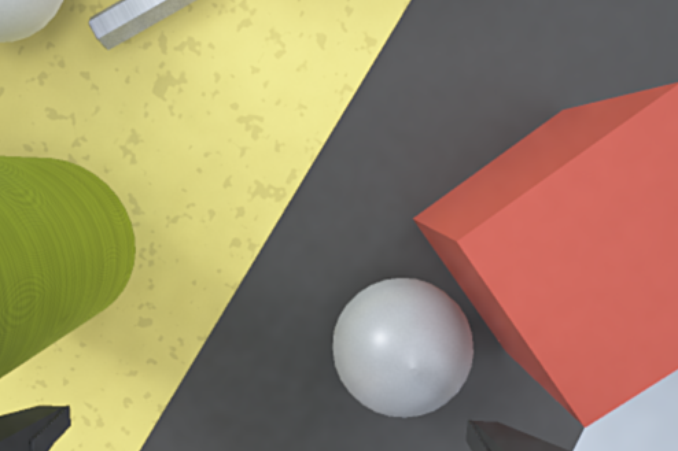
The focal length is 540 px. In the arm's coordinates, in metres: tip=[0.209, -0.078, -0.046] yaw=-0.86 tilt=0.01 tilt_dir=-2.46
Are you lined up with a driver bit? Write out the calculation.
Driver bit: at (148, 4)
Going straight down, the gripper lands at: (278, 374)
Error right in the image ≈ -0.037 m
Error up in the image ≈ 0.109 m
Image right, in the arm's axes = (cos(yaw), sin(yaw)) = (cos(-0.86), sin(-0.86)) = (0.652, -0.758)
Image up, in the arm's axes = (-sin(yaw), cos(yaw)) = (0.758, 0.652)
Move = error right * image right + error up * image up = -0.037 * (0.652, -0.758) + 0.109 * (0.758, 0.652) = (0.058, 0.099) m
New position = tip + move = (0.209, -0.078) + (0.058, 0.099) = (0.267, 0.021) m
Distance to move = sqrt(0.058^2 + 0.099^2) = 0.115 m
Lined up (within 0.02 m)? 0.115 >= 0.02, so no
